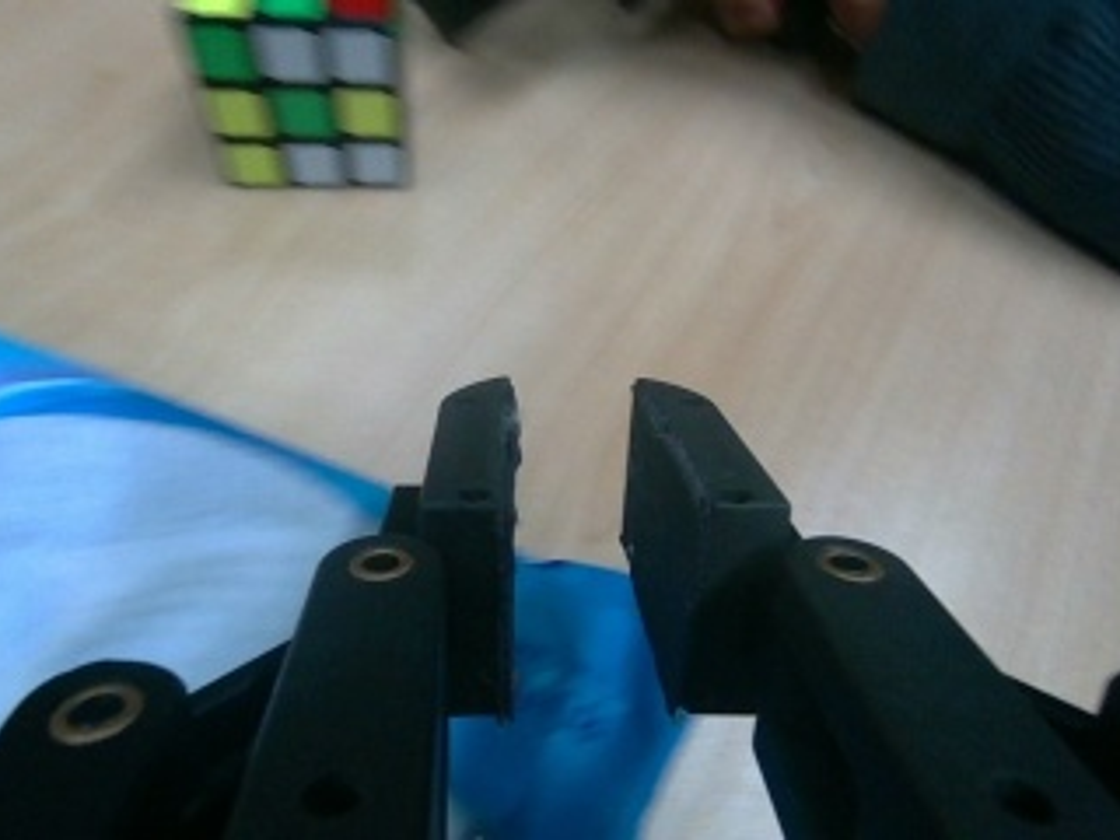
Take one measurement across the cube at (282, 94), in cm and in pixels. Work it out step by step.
Actual span ≈ 5.6 cm
Edge pixels: (201, 94), (400, 94)
Span in pixels = 400 - 201 = 199 px
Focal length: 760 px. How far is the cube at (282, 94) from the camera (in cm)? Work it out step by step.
Depth = focal length × actual span / span in pixels = 760 × 5.6 / 199 = 21.4 cm
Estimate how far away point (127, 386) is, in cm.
18.5
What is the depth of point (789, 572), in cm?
7.2
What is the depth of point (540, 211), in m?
0.24
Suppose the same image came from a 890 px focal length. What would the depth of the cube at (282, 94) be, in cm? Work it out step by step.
Depth = focal length × actual span / span in pixels = 890 × 5.6 / 199 = 25.0 cm
